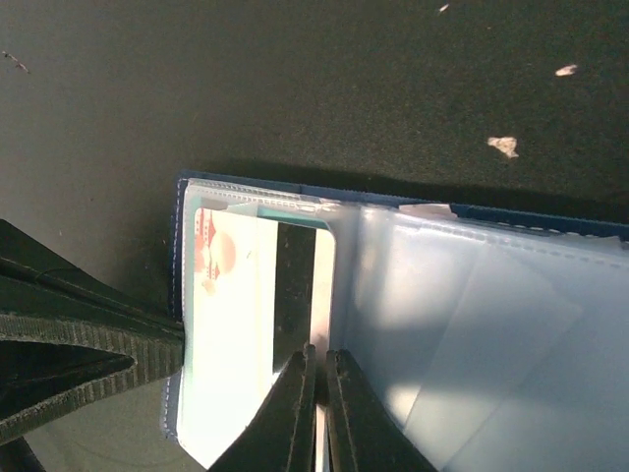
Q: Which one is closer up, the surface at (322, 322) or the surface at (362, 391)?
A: The surface at (362, 391).
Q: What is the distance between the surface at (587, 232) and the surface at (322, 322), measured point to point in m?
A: Approximately 0.061 metres.
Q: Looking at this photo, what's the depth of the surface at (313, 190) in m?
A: Approximately 0.113 metres.
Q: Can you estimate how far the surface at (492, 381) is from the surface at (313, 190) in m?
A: Approximately 0.067 metres.
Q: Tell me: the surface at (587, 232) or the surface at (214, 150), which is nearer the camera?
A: The surface at (587, 232).
